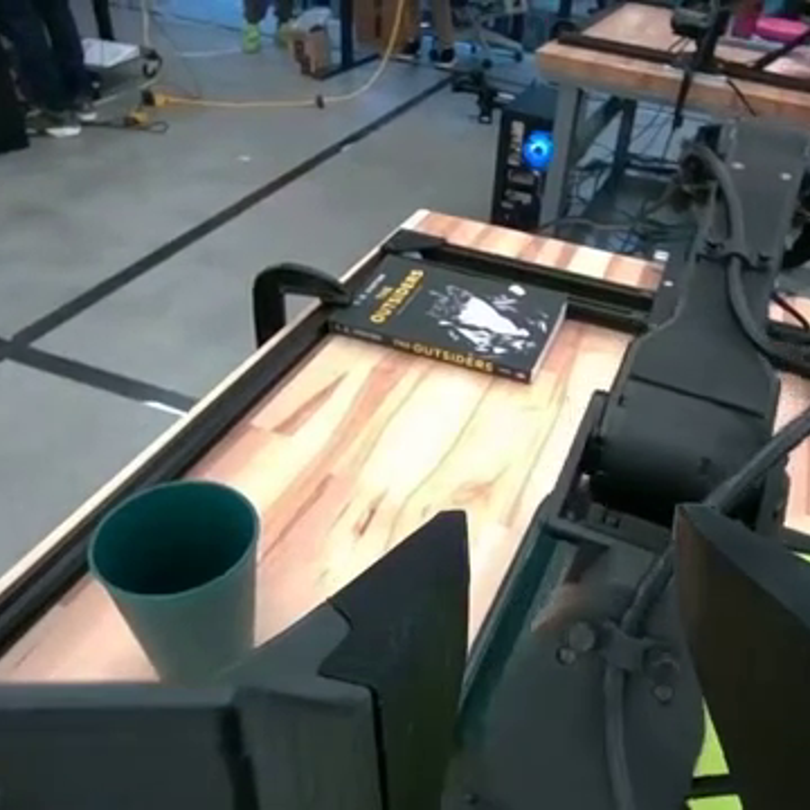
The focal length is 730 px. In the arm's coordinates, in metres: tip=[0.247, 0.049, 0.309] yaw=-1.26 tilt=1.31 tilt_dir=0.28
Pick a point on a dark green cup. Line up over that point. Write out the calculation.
Dark green cup: at (172, 547)
Spot straight below the gripper: below the picture
Error right in the picture: about -0.169 m
Error up in the picture: about 0.214 m
Picture right, in the arm's axes = (cos(yaw), sin(yaw)) = (cos(-1.26), sin(-1.26)) = (0.306, -0.952)
Picture up, in the arm's axes = (-sin(yaw), cos(yaw)) = (0.952, 0.306)
Move = error right * picture right + error up * picture up = -0.169 * (0.306, -0.952) + 0.214 * (0.952, 0.306) = (0.152, 0.226) m
Goal = tip + move = (0.247, 0.049) + (0.152, 0.226) = (0.399, 0.275) m
Length of the move = sqrt(0.152^2 + 0.226^2) = 0.272 m
Lined up already (within 0.02 m)? 0.272 >= 0.02, so no
